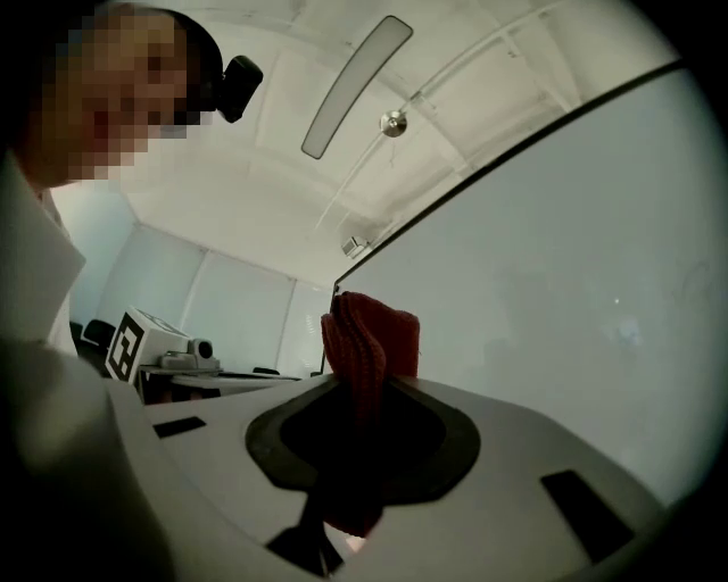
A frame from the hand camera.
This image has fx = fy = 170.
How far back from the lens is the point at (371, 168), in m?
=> 2.107
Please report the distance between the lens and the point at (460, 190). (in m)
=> 0.260
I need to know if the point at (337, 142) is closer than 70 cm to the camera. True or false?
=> false
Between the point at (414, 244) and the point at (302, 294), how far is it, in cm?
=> 214.9
